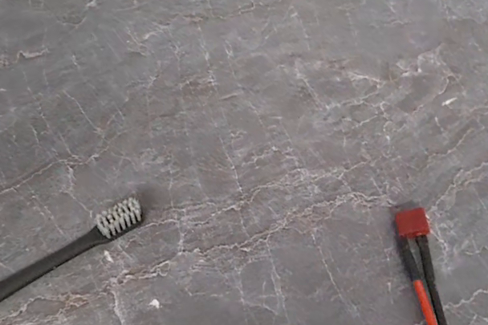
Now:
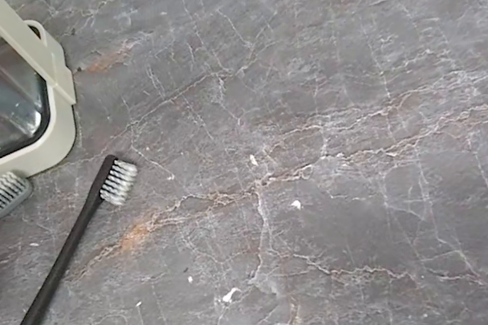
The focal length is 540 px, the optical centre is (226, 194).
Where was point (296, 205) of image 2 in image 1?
[155, 305]
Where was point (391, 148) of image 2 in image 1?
[244, 243]
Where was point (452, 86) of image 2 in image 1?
[296, 183]
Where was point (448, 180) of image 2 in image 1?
[297, 274]
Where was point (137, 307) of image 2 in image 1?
out of view
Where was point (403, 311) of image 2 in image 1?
out of view
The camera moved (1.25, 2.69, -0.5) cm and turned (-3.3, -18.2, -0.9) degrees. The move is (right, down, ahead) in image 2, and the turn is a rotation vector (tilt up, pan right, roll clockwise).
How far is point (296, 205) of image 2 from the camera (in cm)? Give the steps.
Same point in image 1: (155, 305)
Lens distortion: small, but non-square pixels can throw off triangulation
Depth ≈ 24.2 cm
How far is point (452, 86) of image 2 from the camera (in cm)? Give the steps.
Same point in image 1: (296, 183)
Lens distortion: small, but non-square pixels can throw off triangulation
Depth ≈ 24.2 cm
